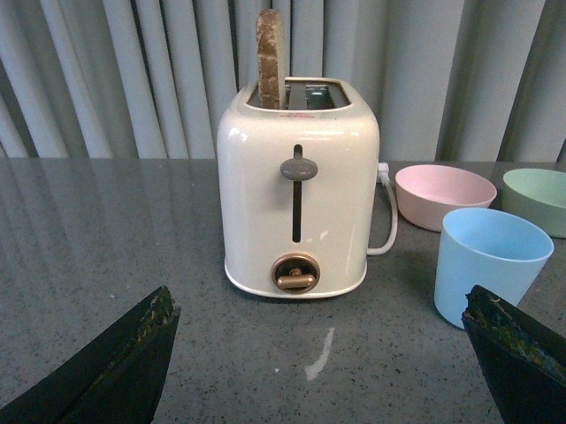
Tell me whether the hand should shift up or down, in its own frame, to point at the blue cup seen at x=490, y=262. It's down in the gripper's frame.
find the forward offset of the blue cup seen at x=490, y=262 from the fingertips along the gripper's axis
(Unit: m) The blue cup seen at x=490, y=262 is 0.115 meters ahead.
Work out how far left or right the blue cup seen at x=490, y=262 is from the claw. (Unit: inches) About 5.3 inches right.
